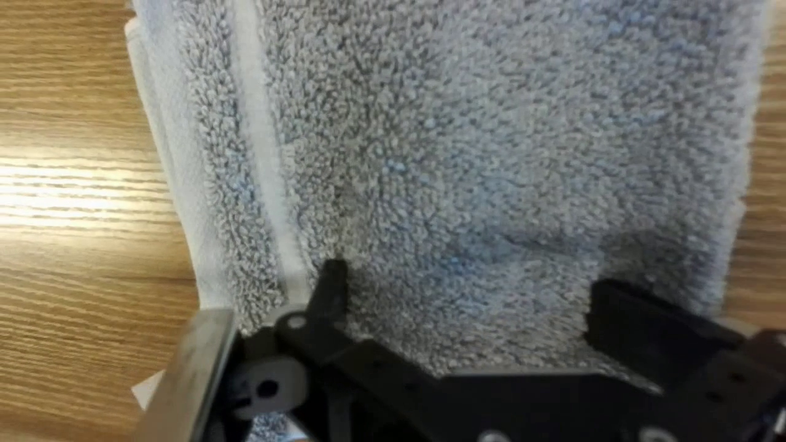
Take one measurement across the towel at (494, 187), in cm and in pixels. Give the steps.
Physical size ≈ 17.5 cm
Edges: (171, 187), (745, 187)
Size in pixels = 745 - 171 = 574 px
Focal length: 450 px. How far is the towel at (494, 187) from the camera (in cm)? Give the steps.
Distance = focal length · physical size / size in pixels = 450 · 17.5 / 574 = 13.7 cm
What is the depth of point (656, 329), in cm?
12.3
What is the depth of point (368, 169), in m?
0.141
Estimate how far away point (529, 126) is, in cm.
13.1
